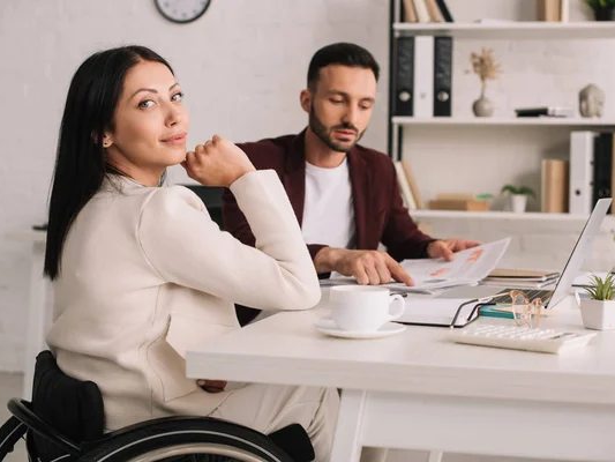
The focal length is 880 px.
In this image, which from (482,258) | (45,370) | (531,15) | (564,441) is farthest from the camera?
(531,15)

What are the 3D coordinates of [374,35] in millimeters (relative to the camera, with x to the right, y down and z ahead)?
(294, -858, 3868)

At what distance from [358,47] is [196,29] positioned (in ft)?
5.50

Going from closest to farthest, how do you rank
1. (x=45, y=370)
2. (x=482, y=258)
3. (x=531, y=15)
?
(x=45, y=370) < (x=482, y=258) < (x=531, y=15)

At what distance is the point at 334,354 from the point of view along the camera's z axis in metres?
1.06

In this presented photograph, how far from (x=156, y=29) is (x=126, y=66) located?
2.76 m

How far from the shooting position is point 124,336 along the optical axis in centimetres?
126

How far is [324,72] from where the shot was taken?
2.55m

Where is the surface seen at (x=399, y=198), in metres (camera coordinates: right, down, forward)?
(0.28, -0.10, 2.63)

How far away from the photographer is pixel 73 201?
53.9 inches

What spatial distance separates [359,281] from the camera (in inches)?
69.5

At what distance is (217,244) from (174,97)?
1.26 ft

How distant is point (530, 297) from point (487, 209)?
2.06 metres

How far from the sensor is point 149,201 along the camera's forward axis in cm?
125

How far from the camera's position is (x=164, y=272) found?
1.26 metres

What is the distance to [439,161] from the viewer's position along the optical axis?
3857 mm

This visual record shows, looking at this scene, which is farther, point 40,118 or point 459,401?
point 40,118

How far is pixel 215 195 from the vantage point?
3.24 metres

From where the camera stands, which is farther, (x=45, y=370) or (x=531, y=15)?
(x=531, y=15)

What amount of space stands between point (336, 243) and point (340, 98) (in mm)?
413

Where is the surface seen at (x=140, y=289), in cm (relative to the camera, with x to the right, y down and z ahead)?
(-24, 8, 126)

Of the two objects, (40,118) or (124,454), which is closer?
(124,454)

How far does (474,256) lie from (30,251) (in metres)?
2.83
